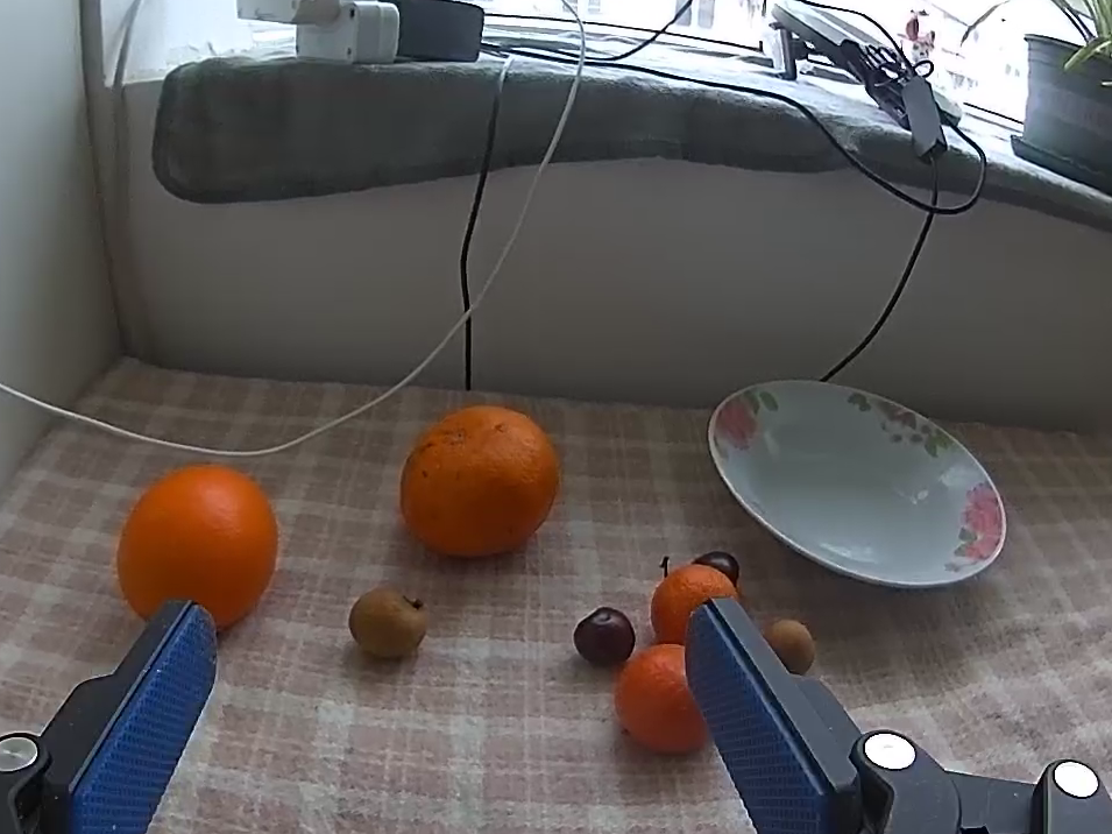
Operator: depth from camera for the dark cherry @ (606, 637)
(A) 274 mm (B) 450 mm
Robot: (A) 274 mm
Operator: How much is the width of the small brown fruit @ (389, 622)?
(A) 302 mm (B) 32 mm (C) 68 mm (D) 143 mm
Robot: (B) 32 mm
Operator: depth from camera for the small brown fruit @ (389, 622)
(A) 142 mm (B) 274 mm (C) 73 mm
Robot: (B) 274 mm
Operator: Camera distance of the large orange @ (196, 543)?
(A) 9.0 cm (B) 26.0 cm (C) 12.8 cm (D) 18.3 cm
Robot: (B) 26.0 cm
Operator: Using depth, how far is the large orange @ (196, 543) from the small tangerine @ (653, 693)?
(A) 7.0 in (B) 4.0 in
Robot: (A) 7.0 in
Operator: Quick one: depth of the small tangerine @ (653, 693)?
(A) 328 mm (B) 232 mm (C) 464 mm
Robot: (B) 232 mm
